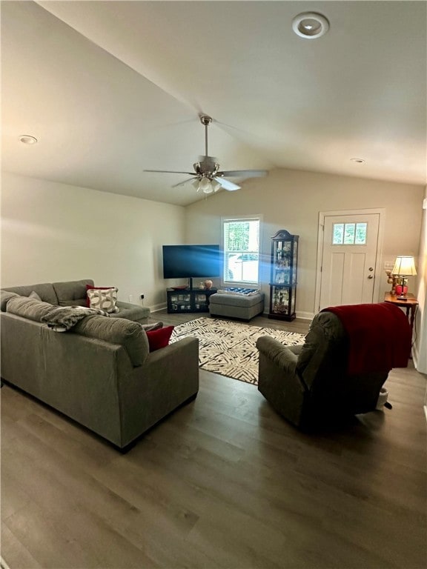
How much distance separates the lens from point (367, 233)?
4625 millimetres

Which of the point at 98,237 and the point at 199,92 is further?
the point at 98,237

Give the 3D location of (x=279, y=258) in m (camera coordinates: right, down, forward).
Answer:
(1.28, -0.50, 5.32)

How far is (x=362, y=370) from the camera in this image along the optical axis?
1765 millimetres

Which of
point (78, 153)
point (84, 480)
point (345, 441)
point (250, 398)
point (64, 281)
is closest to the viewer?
point (84, 480)

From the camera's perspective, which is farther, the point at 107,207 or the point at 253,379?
the point at 107,207

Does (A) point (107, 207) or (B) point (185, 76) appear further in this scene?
(A) point (107, 207)

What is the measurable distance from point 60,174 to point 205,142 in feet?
7.02

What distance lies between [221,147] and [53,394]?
12.6 ft

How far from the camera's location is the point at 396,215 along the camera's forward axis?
436cm

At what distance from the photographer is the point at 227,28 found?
143 centimetres

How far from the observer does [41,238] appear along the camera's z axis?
4.04 meters

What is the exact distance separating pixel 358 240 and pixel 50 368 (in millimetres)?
4796

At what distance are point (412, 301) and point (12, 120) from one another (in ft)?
16.3

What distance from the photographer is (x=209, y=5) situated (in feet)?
4.26

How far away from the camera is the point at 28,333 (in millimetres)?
2408

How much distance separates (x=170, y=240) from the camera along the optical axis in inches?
254

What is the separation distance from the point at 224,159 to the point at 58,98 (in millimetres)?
2697

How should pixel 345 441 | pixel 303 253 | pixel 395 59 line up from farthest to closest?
pixel 303 253 → pixel 345 441 → pixel 395 59

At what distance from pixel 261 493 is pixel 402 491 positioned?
868 mm

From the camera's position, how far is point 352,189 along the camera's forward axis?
4.69 metres

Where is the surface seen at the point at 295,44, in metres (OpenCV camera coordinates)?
(0.43, -1.26, 1.44)

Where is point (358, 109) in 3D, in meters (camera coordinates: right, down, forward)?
(1.04, -1.26, 1.96)
